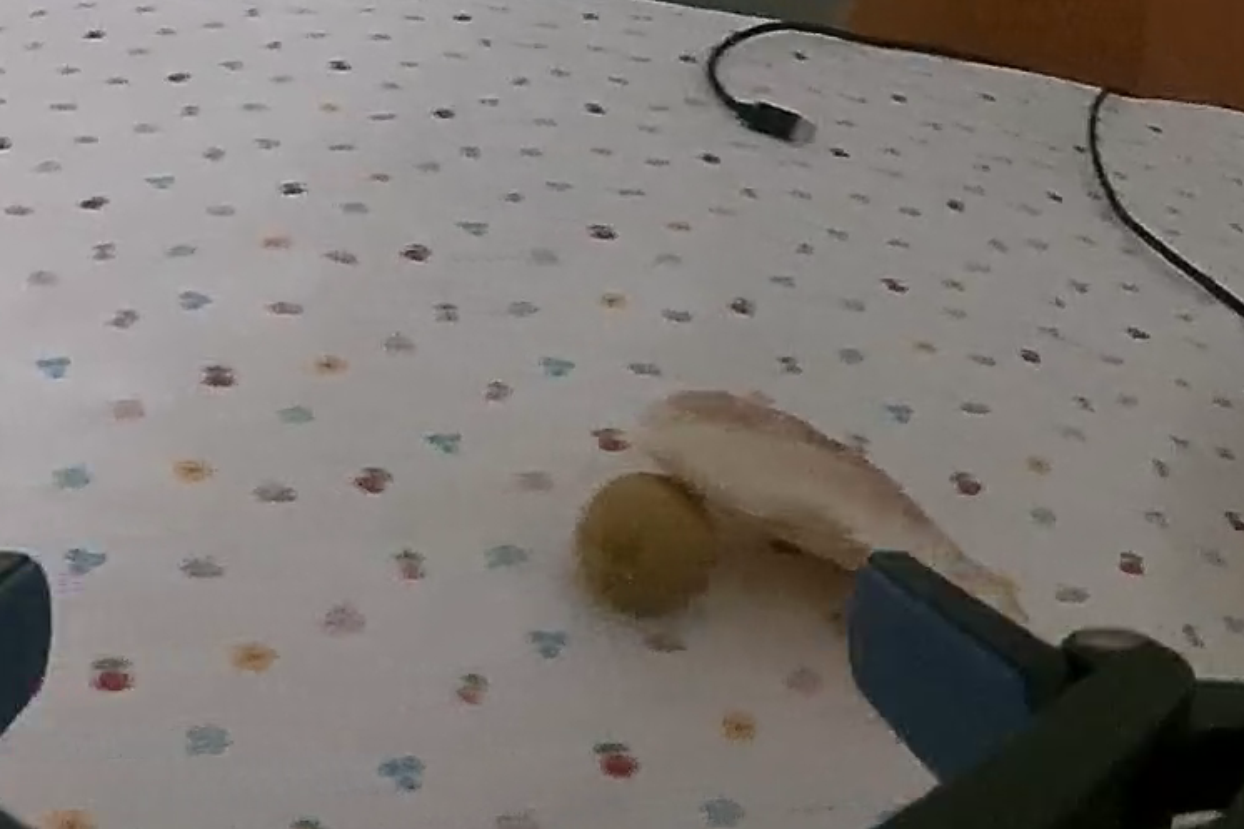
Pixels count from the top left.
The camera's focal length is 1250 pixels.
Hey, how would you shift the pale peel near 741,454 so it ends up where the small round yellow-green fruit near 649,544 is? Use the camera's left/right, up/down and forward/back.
0.7 inches left / 0.6 inches down / 0.1 inches back.
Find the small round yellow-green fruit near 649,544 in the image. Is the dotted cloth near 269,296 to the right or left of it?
Left.
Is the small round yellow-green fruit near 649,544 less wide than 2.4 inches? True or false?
True.
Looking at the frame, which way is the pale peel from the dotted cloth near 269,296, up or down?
Down.
